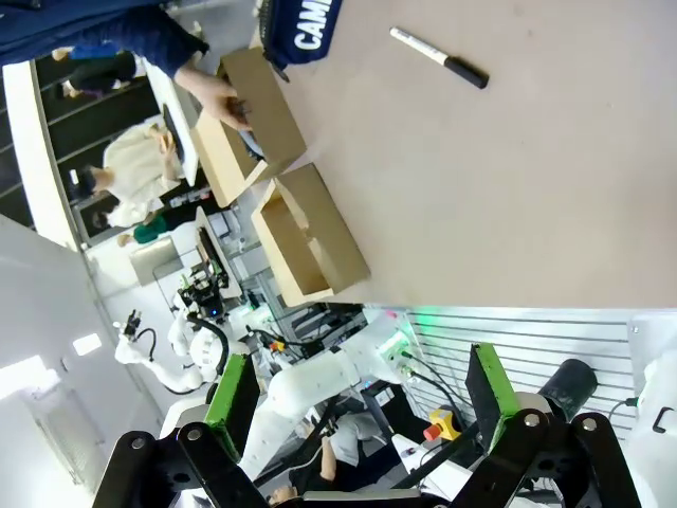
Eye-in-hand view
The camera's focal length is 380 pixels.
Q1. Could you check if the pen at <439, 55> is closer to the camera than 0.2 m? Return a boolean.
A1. false

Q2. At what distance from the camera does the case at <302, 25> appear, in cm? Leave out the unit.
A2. 46.0

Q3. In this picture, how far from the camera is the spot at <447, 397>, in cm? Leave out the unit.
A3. 92.4

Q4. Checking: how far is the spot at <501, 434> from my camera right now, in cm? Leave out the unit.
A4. 9.2

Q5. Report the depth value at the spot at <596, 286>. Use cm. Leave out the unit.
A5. 31.3

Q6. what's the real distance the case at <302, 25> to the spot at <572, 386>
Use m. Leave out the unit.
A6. 0.667

